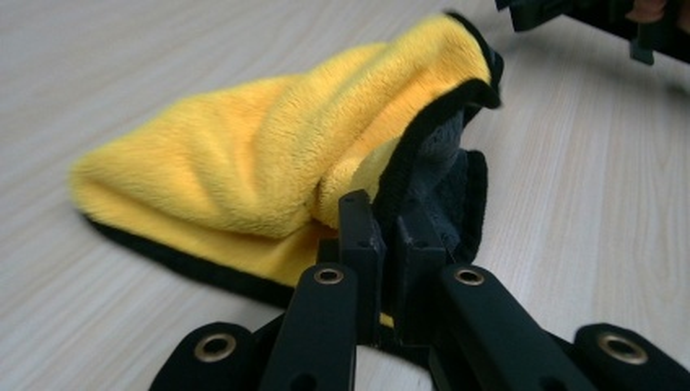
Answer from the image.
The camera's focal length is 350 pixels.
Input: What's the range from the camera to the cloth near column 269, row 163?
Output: Roughly 155 mm.
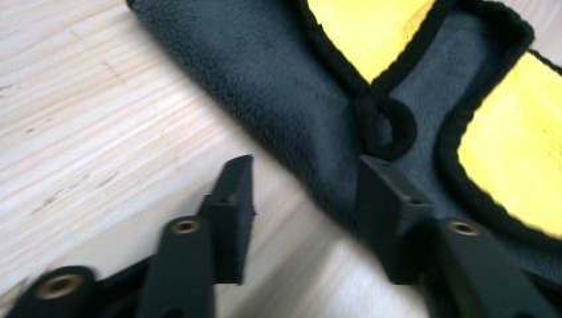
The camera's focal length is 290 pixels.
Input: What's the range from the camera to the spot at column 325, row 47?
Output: Roughly 149 mm.
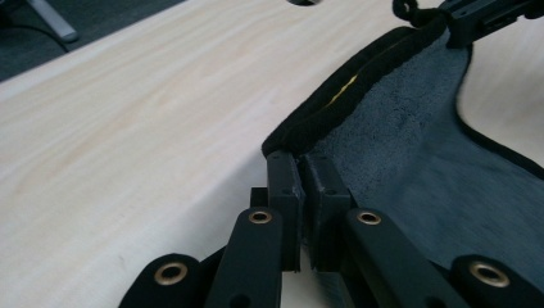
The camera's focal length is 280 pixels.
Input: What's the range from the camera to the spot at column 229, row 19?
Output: Roughly 312 mm.
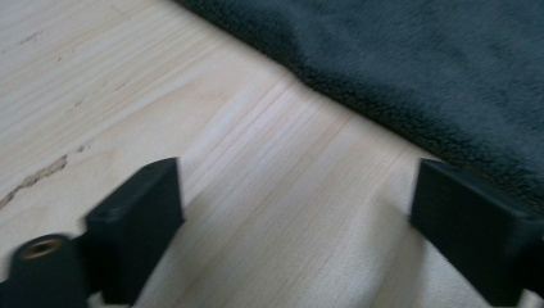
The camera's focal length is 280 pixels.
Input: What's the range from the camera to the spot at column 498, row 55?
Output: Roughly 130 mm.
